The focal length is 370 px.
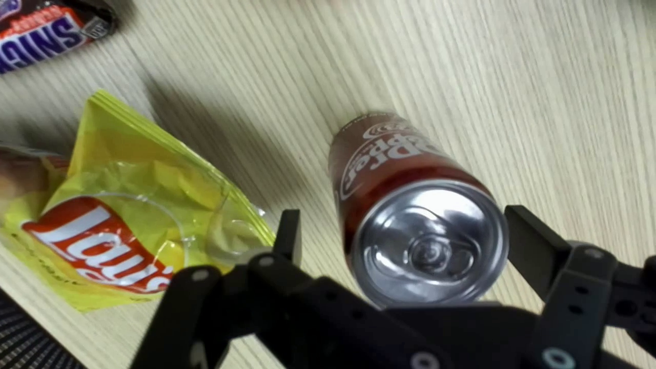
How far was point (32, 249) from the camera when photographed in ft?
0.510

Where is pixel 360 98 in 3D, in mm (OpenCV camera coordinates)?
(16, -46, 208)

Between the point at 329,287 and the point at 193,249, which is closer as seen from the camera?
the point at 329,287

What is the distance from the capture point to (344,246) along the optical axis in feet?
0.438

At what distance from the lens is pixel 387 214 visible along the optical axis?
0.404 feet

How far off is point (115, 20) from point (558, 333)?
21.4cm

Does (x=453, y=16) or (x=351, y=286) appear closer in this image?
(x=453, y=16)

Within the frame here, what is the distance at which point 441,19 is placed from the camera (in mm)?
197

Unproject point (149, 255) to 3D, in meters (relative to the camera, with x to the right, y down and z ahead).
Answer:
(-0.077, 0.032, 0.158)

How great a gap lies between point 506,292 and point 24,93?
0.317m

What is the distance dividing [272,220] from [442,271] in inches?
4.96

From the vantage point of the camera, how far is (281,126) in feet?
0.693

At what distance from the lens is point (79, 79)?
196mm

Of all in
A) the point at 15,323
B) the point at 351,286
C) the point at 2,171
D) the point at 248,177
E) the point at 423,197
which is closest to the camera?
the point at 423,197

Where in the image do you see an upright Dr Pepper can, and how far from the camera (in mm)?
[418, 205], 122 mm

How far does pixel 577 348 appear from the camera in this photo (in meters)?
0.070

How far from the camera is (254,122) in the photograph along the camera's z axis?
209 millimetres

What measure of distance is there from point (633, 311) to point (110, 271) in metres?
0.184
